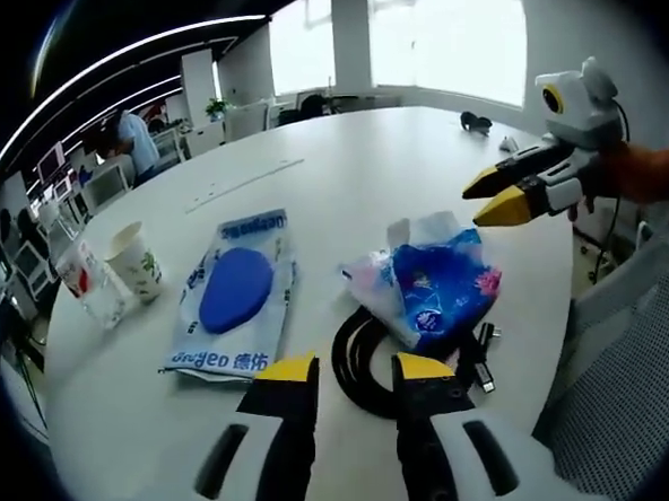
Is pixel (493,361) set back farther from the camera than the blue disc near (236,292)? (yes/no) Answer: no
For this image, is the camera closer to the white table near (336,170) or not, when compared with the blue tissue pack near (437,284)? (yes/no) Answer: no
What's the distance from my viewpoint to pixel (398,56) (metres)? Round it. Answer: The distance from the camera to pixel (398,56) is 1.88 m.
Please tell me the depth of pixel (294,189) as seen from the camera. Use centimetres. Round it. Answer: The estimated depth of pixel (294,189) from the camera is 41 cm.
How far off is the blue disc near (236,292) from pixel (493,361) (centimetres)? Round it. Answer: The actual distance between pixel (493,361) and the blue disc near (236,292) is close to 24 cm.
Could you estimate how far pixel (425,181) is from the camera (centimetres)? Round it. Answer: The distance between the lens and pixel (425,181) is 40 cm.
